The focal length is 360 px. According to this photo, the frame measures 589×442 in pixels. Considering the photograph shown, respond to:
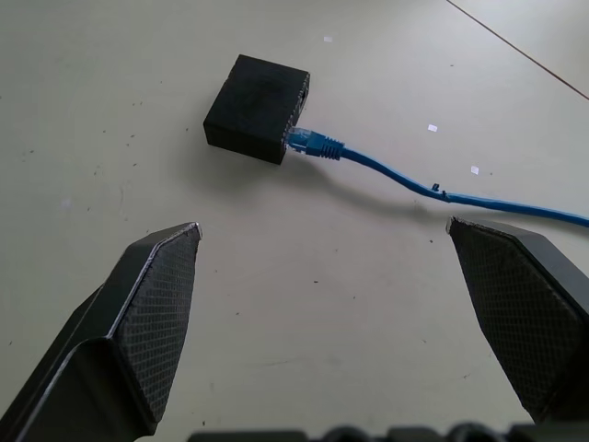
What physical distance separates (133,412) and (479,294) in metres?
0.081

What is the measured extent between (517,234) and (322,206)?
132 mm

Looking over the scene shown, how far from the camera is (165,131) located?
22.1 cm

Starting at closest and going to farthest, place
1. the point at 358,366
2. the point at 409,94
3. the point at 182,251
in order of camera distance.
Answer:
1. the point at 182,251
2. the point at 358,366
3. the point at 409,94

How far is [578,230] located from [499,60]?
0.148 metres

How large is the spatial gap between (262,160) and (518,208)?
151 millimetres

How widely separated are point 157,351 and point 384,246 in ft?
0.484

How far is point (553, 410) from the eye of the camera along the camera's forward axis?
64 millimetres

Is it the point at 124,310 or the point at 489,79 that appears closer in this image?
the point at 124,310

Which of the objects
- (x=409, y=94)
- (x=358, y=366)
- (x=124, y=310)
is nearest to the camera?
(x=124, y=310)

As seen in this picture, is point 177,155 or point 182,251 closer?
point 182,251

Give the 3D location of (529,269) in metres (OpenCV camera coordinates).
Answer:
(0.046, 0.009, 0.069)

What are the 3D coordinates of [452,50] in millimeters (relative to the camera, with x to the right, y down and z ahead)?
(127, -134, 282)

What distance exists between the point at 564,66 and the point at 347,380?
0.295 metres

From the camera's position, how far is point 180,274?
8.7cm

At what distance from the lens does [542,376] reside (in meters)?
0.066

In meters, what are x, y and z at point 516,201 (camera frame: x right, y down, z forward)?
(0.137, -0.012, 0.217)

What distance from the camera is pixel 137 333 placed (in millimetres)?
64

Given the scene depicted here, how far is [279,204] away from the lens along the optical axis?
0.204 metres

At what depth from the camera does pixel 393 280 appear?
0.187 meters

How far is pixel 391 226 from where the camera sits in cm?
20.2

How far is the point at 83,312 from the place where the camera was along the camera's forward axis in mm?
63
